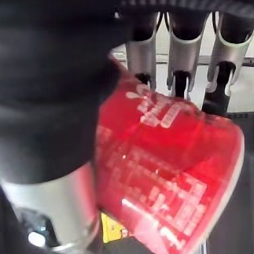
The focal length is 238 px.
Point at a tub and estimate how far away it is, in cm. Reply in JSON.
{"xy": [171, 167], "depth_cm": 8.8}
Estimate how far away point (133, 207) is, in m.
0.089
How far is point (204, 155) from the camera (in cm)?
8.9
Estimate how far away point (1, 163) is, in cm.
6.4
